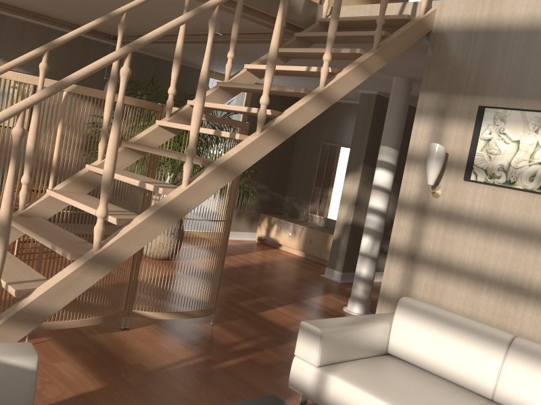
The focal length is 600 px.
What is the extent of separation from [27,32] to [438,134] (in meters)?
4.90

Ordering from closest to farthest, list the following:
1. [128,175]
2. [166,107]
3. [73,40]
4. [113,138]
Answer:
[113,138] < [128,175] < [166,107] < [73,40]

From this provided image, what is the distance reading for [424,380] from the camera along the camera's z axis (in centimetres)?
322

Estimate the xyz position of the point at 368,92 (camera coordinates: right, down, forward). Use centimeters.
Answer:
(121, -136, 734)

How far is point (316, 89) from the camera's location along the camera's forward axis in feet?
11.7

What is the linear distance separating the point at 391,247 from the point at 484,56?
1433mm

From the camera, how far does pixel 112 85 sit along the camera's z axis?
365 centimetres

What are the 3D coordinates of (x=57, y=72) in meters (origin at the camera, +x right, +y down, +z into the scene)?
(-2.47, -1.51, 7.03)

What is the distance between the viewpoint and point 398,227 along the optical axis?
4.21 metres

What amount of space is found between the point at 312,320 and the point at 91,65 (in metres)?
1.76

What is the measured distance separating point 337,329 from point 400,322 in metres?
0.50

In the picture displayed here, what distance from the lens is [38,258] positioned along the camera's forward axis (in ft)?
12.2

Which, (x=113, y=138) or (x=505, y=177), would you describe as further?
(x=505, y=177)

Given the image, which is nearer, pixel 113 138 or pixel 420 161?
pixel 113 138

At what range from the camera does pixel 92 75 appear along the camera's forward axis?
7.32 meters

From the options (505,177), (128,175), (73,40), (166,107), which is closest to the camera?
(128,175)

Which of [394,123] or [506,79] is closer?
[506,79]

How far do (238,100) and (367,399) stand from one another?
6.48 meters

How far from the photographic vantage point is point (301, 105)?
343 cm

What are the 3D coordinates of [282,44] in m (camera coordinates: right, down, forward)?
(0.09, -1.20, 4.53)

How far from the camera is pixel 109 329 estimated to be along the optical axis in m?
4.33

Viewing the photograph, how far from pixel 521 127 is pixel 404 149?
4.28 meters

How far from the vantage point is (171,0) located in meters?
4.71
